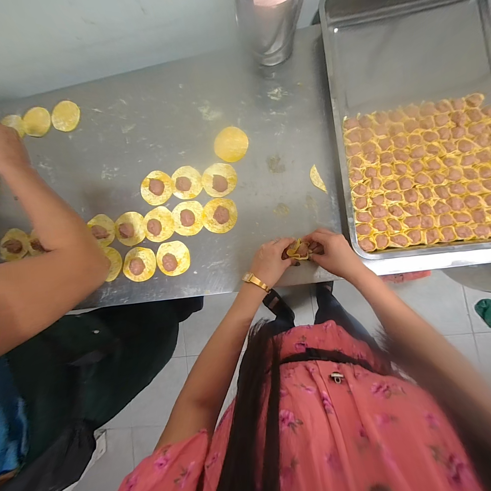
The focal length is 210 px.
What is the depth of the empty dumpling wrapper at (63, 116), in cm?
57.2
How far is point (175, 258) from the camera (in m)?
0.485
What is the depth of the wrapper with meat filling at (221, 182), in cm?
49.6
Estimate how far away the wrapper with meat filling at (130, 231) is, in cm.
52.7
